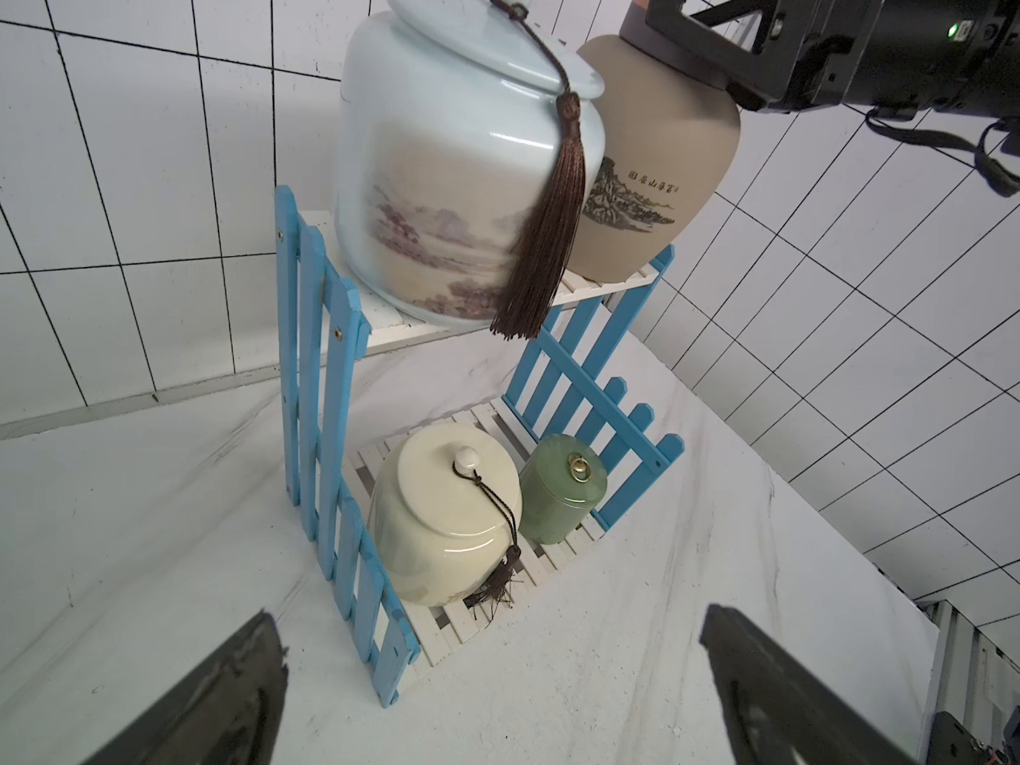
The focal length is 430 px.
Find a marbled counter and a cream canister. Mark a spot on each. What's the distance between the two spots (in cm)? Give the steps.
Marbled counter: at (51, 530), depth ≈ 34.0 cm
Cream canister: at (443, 524), depth ≈ 30.4 cm
Offset in the image plane ≈ 31.6 cm
Depth offset = 34.0 - 30.4 = 3.6 cm
Total distance = sqrt(offset in the image plane^2 + depth offset^2) = sqrt(31.6^2 + 3.6^2) = 31.8 cm
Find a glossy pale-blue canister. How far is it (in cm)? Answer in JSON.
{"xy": [449, 167], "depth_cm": 16.1}
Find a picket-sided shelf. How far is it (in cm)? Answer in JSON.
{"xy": [315, 333], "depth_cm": 24.3}
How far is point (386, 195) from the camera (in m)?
0.17
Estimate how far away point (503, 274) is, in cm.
19.2
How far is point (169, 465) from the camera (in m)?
0.40
